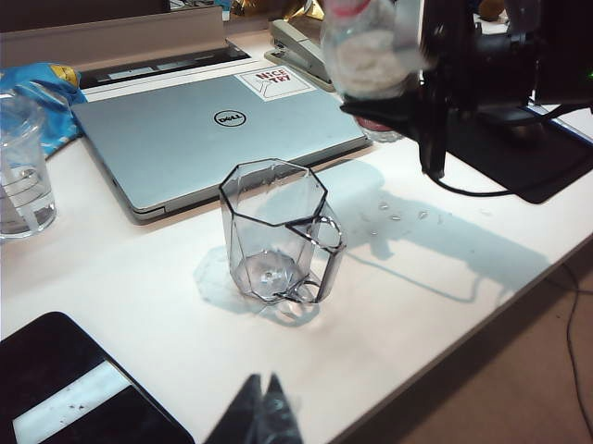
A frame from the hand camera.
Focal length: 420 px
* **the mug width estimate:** 3.5 inches
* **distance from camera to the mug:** 11.5 inches
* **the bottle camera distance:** 12.2 inches
